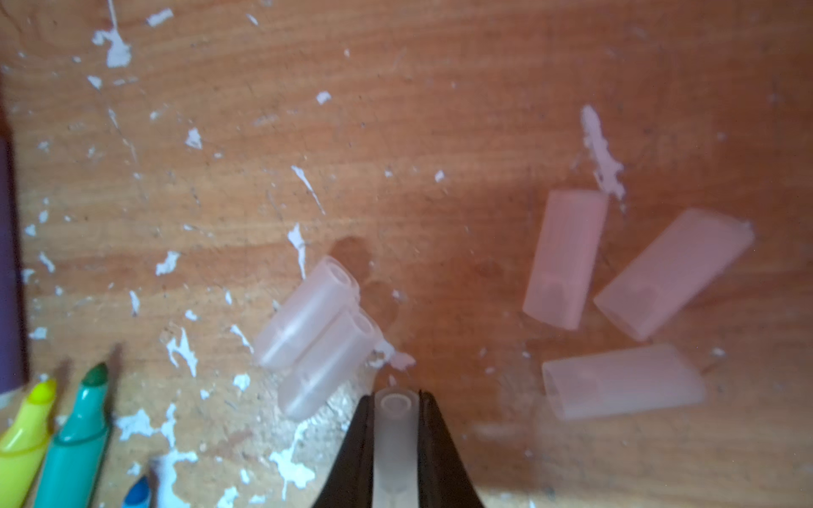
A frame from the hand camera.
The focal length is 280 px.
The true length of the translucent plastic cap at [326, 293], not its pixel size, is 1.6 inches.
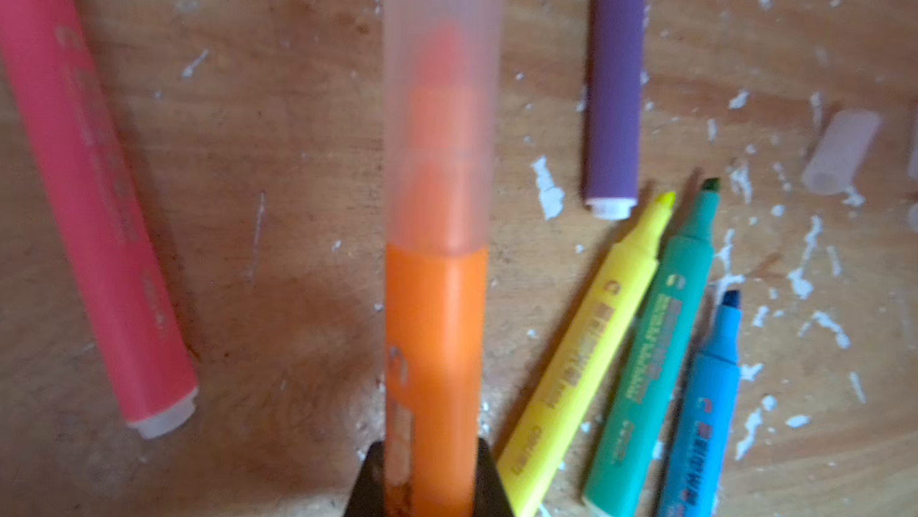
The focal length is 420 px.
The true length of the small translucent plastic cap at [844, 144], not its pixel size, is 1.5 inches.
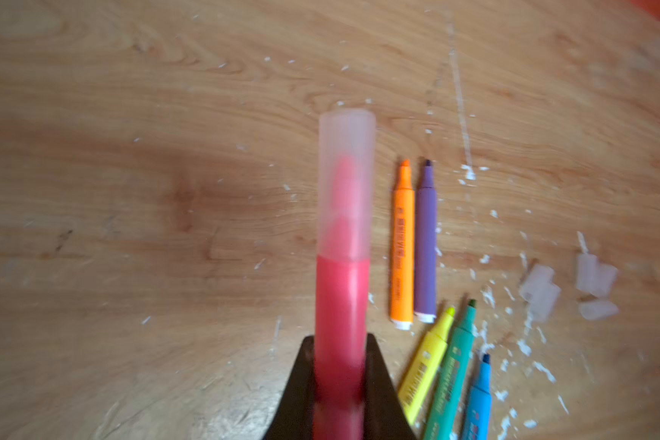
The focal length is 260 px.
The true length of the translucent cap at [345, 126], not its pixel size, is 1.7 inches.
